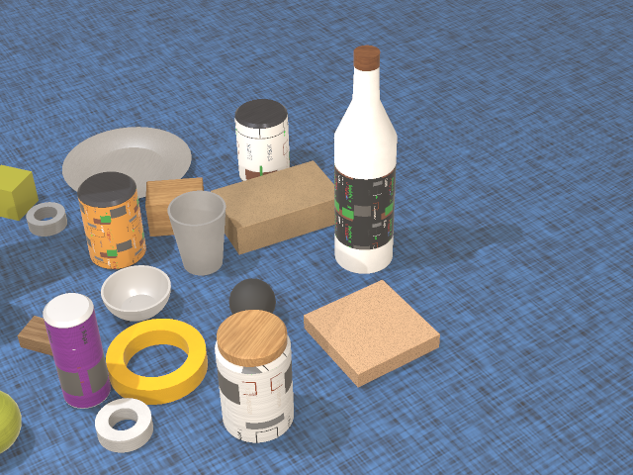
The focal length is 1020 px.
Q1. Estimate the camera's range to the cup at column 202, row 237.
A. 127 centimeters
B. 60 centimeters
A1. A. 127 centimeters

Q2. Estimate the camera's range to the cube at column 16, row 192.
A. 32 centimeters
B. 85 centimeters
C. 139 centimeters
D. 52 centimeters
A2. C. 139 centimeters

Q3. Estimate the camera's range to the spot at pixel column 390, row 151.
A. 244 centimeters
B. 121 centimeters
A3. B. 121 centimeters

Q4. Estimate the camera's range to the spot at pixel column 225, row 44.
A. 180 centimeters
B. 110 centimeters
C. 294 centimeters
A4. A. 180 centimeters

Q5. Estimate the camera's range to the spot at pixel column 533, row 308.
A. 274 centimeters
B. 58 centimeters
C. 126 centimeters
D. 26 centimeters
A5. C. 126 centimeters

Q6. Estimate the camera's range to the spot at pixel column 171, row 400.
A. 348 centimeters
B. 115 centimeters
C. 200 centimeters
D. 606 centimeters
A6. B. 115 centimeters

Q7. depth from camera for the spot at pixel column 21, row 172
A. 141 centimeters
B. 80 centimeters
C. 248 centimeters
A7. A. 141 centimeters

